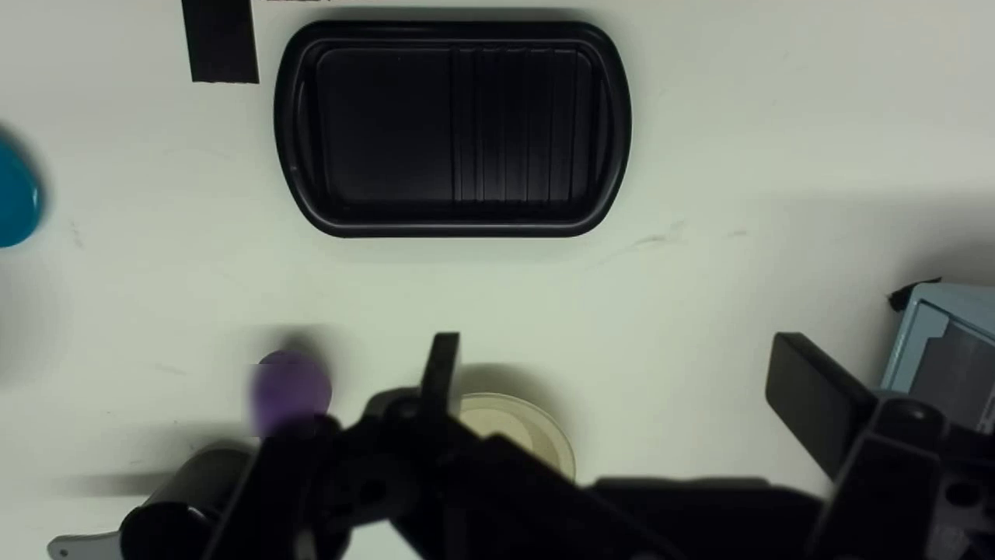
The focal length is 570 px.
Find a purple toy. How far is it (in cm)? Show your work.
Pixel: (291, 386)
Endpoints: (252, 401), (325, 372)
Apparent span = √((325 - 252)² + (401 - 372)²) = 79 px
Actual span ≈ 6.3 cm
Distance from the camera = focal length · actual span / apparent span = 570 · 6.3 / 79 = 45.5 cm
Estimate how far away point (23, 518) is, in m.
0.56
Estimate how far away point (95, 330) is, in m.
0.49
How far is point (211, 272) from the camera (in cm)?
47.7
